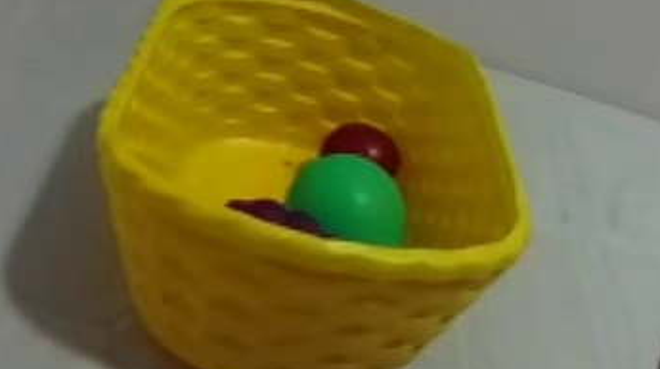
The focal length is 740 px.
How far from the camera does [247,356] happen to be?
0.987 ft

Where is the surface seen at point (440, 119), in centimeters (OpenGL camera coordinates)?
(6.3, 3.7, -42.2)

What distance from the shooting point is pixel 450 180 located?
0.386 meters

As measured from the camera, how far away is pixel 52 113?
47.2 cm

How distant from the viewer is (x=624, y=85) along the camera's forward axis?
0.654m

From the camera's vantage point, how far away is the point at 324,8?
17.70 inches

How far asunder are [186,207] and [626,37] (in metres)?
0.514

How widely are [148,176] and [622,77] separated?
0.527m

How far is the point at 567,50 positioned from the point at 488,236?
389 mm

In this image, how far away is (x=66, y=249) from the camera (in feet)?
1.229

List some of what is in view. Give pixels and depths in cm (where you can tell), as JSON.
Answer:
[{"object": "small red fruit", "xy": [364, 146]}, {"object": "basket", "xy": [293, 297], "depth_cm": 27.3}, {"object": "green fruit", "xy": [345, 201], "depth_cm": 36.1}]

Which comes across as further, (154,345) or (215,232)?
(154,345)

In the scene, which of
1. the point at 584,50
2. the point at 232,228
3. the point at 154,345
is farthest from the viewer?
the point at 584,50

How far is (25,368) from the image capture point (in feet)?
1.010

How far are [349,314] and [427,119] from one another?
0.602 feet

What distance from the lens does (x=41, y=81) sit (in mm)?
499

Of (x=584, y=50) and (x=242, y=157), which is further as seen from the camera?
(x=584, y=50)

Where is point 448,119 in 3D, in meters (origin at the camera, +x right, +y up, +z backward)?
(0.066, 0.037, -0.412)
